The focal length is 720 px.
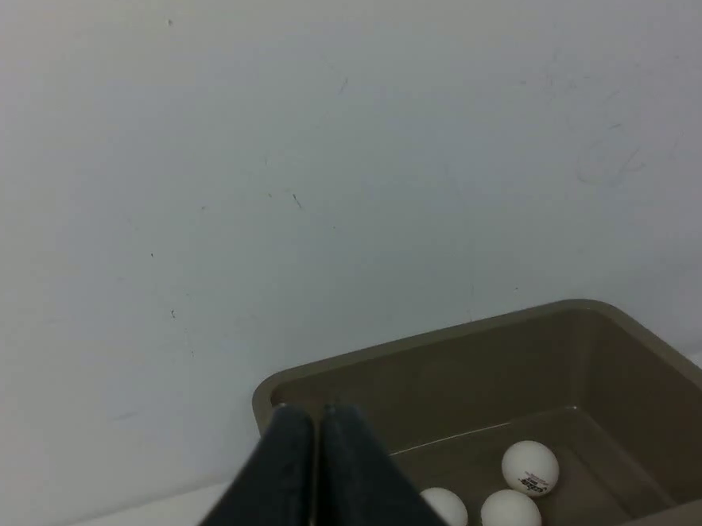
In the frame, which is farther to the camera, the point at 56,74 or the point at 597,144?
the point at 597,144

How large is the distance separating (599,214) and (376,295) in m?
0.19

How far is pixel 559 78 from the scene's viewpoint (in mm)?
524

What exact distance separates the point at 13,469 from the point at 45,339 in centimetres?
11.3

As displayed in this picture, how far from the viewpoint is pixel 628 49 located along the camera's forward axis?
0.53 m

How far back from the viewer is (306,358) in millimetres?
556

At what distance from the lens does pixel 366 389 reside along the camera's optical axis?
549 millimetres

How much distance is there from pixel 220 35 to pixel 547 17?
22.2 centimetres

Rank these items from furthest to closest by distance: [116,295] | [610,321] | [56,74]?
[610,321] → [116,295] → [56,74]

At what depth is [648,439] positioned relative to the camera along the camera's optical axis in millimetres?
548

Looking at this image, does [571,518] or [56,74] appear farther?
[571,518]

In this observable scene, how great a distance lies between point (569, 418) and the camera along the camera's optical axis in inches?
24.11

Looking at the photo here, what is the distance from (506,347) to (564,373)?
67 millimetres

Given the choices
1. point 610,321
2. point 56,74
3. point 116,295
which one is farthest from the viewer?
point 610,321

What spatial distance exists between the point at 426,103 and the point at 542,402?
0.910ft

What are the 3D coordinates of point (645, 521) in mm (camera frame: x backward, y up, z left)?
(-410, -144, -163)

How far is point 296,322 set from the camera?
54.0cm

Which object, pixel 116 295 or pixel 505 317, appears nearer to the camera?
pixel 116 295

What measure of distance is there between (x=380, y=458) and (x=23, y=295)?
0.42 meters

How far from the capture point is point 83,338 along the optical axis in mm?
488

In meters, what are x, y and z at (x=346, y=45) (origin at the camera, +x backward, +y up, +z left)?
(-0.462, 0.139, 0.003)

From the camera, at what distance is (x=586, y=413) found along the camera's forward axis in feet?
2.00

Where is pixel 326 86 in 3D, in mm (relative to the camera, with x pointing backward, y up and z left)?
(-470, 115, 16)
